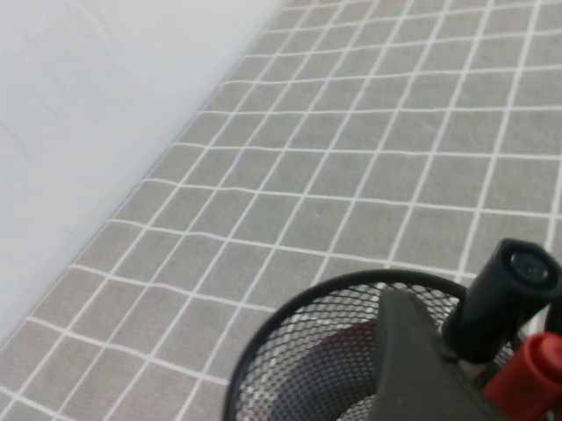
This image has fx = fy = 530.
Prompt: What's the as-the-crow-flies distance from the red-capped pen near column 537, row 367 to the point at column 504, row 235, in inches? Just the number.
Response: 7.9

Prompt: How far does the camera sit from the red-capped pen near column 537, row 367, in inches? Just the number.
Response: 4.2

Prompt: Would you say the point at column 226, row 98 lies more than 50 in from where the camera is? Answer yes or no.
Response: No.

Prompt: Using depth, how far is the point at column 110, row 101 from the point at column 427, row 99, in inches? Just the number.
Response: 9.7

Prompt: Estimate the distance from the camera to the point at column 427, row 99. I need it in inches. Just the number.
Response: 15.7

Prompt: Is the gap between the camera and the point at column 504, row 235 smaller than 6 in? Answer yes or no.
Response: No.

Prompt: Depth ordering question: the point at column 297, row 214 in front of the point at column 110, row 101 relative to the camera? Answer yes or no.
Response: Yes.

Prompt: Estimate depth: the point at column 450, row 160. I need it in inches. Just the number.
Response: 13.6

